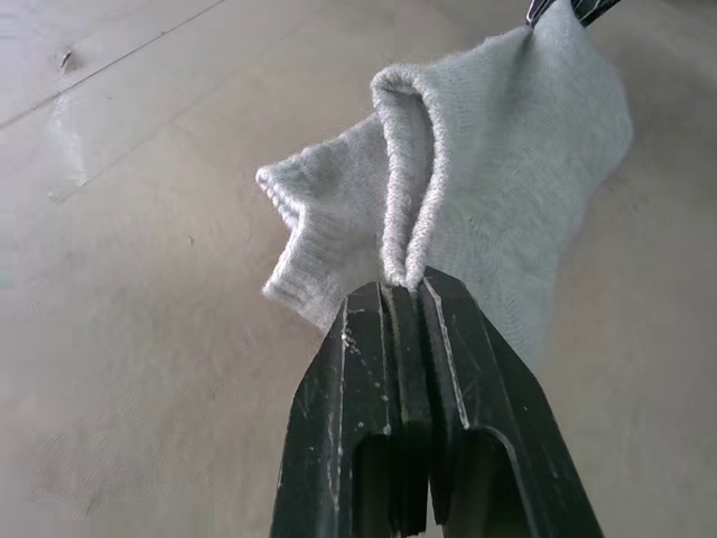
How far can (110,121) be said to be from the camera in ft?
0.535

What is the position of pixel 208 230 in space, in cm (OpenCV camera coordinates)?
(-4.9, -1.2, 14.4)

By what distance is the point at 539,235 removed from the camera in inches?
5.20

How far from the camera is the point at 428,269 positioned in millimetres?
89

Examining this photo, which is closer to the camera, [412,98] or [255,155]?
[412,98]

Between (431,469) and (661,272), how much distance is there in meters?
0.158

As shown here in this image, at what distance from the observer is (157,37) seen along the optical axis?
190mm

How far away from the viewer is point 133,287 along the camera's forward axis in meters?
0.132

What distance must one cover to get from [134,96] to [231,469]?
0.466ft

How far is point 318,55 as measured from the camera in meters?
0.201

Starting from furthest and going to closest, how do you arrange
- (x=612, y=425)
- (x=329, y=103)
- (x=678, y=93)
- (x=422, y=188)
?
1. (x=678, y=93)
2. (x=329, y=103)
3. (x=612, y=425)
4. (x=422, y=188)

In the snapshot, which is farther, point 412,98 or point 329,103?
point 329,103

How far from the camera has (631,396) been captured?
14.2 centimetres

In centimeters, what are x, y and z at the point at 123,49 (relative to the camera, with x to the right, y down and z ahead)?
(-9.8, -9.0, 18.1)

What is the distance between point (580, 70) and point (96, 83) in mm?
180

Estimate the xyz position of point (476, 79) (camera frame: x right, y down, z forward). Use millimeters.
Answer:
(32, -50, 118)

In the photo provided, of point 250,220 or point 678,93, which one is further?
point 678,93

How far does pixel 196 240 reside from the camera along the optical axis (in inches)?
5.58

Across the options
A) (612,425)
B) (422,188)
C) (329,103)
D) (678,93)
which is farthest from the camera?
(678,93)

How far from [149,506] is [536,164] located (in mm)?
140

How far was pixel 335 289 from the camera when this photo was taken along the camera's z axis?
0.404 feet

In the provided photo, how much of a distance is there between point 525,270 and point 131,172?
0.442 ft

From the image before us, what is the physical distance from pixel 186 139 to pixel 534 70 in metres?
0.125
